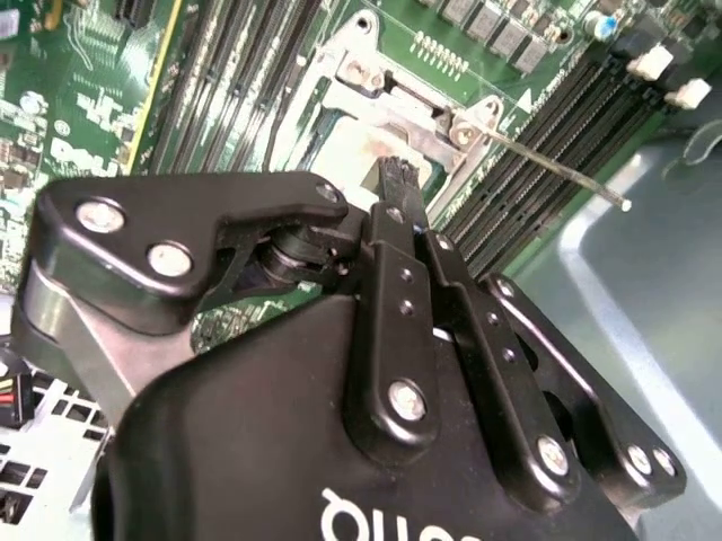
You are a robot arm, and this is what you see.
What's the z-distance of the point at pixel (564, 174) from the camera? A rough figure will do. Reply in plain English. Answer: The depth of the point at pixel (564, 174) is 13 cm.
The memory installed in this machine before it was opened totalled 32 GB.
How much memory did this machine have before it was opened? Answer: 32 GB.
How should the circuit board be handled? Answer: Hold it by its edges and avoid static.
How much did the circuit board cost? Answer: Can't tell from the photo.
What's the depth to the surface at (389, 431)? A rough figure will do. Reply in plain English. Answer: As far as I can tell, the surface at (389, 431) is 6 cm from the camera.
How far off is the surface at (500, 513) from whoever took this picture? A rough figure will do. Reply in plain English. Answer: The surface at (500, 513) is at a depth of 7 cm.
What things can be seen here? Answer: Black robotic hand, green circuit board, memory slots, processor socket, metal rod, metal casing.
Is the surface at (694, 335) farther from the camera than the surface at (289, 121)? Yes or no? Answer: No
